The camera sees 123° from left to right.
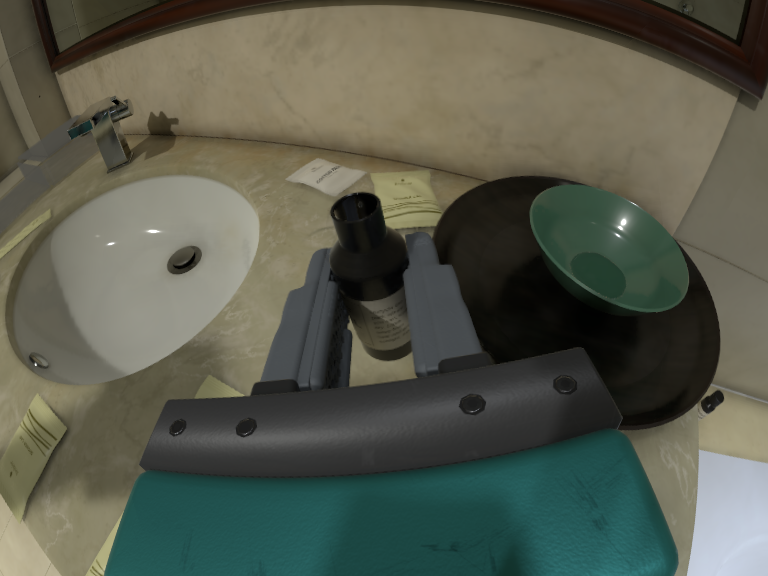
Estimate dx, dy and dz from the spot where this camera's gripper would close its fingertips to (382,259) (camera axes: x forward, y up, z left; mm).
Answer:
(-33, 1, -3)

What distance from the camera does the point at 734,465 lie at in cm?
34.9

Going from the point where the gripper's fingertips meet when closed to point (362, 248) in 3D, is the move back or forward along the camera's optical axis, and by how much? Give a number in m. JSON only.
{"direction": "back", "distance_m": 0.036}

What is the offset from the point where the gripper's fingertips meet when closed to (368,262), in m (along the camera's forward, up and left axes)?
(-0.034, 0.000, 0.002)

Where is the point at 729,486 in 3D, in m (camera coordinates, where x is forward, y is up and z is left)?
(0.329, -0.332, -0.578)

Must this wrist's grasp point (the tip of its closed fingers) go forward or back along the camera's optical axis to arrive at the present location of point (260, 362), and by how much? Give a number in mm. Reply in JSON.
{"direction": "forward", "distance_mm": 106}

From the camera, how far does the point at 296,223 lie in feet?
1.206

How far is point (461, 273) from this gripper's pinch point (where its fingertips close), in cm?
15.7

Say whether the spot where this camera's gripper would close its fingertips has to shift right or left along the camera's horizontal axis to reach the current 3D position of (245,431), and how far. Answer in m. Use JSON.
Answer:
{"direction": "left", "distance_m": 0.023}

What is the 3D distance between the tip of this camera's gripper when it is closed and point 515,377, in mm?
98

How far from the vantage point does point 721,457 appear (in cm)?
36.6

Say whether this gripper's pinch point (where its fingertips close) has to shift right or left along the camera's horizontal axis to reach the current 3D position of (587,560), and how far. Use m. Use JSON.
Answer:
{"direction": "right", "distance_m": 0.030}

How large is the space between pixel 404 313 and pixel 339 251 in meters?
0.037

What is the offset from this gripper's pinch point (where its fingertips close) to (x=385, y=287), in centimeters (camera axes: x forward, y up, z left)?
(-2.9, -0.8, -0.4)

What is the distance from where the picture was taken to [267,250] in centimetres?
34.1

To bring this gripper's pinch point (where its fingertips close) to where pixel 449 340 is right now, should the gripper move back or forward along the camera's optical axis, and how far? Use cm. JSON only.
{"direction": "back", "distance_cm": 6.6}

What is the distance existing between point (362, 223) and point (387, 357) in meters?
0.071

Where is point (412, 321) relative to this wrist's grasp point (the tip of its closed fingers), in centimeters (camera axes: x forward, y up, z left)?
(-5.4, -1.8, -1.1)

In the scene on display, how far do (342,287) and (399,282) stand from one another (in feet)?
0.068

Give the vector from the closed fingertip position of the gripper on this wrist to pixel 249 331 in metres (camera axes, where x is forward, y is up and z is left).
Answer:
(0.125, -0.044, 0.107)
